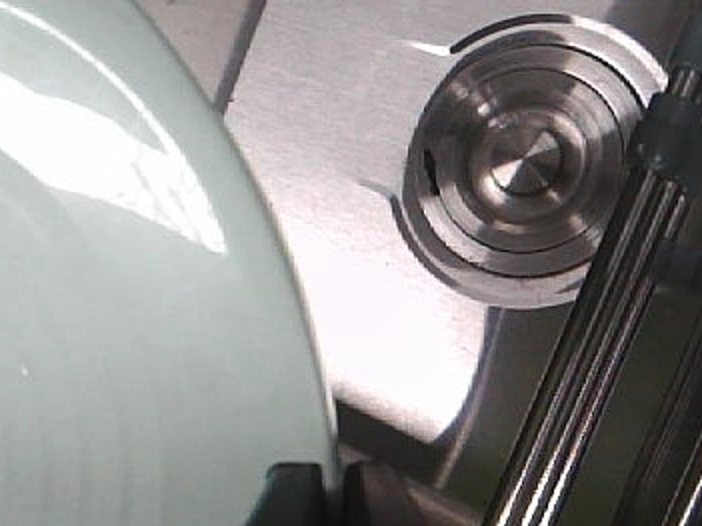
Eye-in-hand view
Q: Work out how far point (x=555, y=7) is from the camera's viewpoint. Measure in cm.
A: 46.6 cm
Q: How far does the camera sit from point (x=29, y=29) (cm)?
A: 14.8 cm
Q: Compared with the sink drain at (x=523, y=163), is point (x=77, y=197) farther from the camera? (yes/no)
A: no
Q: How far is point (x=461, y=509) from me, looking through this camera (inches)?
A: 17.7 in
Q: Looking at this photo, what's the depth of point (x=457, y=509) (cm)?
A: 45.0 cm
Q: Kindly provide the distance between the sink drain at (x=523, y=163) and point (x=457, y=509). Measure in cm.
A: 16.4 cm
